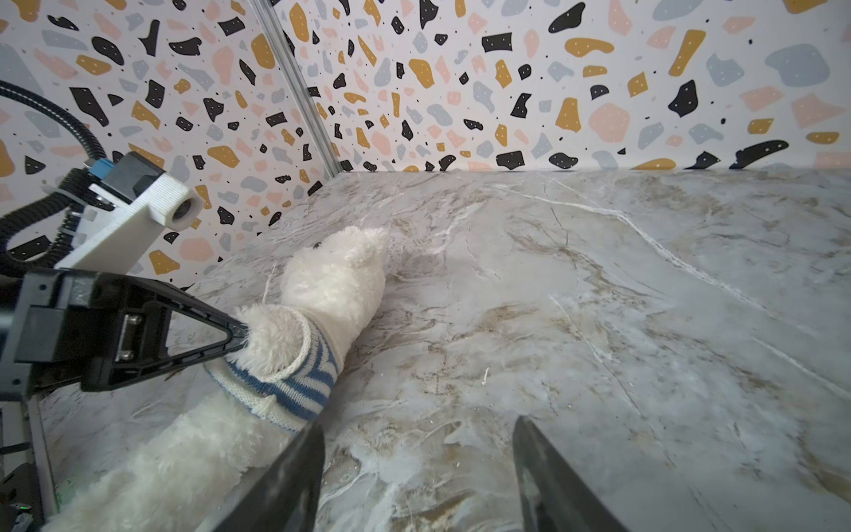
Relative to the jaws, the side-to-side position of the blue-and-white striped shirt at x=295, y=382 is 94 millimeters left.
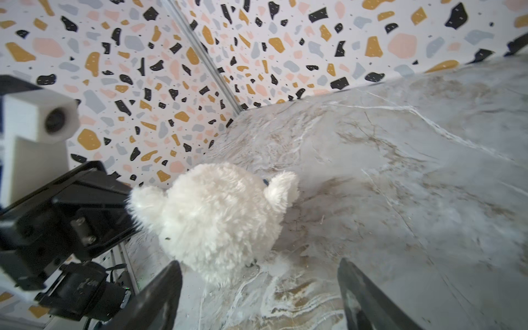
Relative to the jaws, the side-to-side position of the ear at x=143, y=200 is 94 millimeters left.
